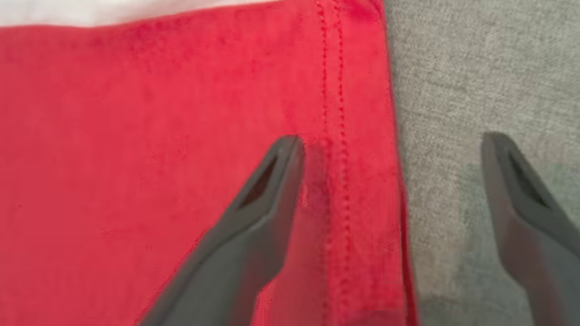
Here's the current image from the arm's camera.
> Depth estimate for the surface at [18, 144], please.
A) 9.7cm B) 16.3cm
B)
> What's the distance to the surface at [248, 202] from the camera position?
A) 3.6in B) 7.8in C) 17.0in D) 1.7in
A)
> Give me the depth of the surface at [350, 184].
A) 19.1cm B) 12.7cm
B)
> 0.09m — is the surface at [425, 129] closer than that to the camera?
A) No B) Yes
A)
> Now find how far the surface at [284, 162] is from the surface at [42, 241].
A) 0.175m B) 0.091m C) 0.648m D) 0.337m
B)
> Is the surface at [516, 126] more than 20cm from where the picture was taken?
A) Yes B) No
B)
